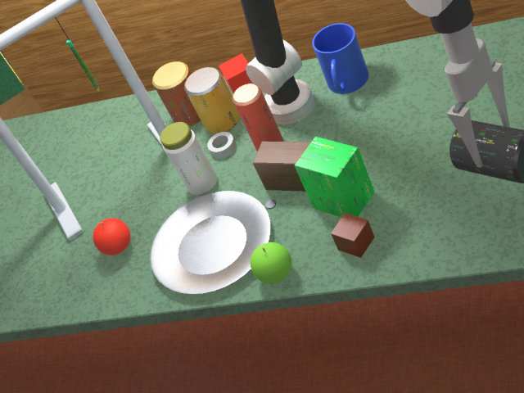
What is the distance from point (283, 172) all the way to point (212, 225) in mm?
158

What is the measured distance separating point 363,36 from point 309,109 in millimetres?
401

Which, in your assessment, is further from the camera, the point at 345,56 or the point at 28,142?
the point at 28,142

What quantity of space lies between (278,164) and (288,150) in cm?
3.2

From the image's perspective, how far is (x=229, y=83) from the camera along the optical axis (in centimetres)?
183.1

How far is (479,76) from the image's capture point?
126.4cm

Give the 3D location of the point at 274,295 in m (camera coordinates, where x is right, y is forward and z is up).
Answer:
(0.020, 1.514, -0.158)

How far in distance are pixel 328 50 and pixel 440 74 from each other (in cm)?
21.3

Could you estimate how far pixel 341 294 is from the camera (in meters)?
1.485

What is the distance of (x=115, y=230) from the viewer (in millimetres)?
1650

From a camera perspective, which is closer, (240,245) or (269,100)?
(240,245)

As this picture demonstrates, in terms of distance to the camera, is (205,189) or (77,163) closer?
(205,189)

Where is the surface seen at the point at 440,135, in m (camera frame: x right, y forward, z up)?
(0.304, 1.621, 0.104)

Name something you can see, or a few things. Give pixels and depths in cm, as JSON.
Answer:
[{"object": "plate", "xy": [209, 241], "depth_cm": 163.1}]

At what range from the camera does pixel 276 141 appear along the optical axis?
5.610ft

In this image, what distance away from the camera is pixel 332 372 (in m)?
2.354

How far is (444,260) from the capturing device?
1451 mm

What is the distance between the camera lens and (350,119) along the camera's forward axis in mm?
1719
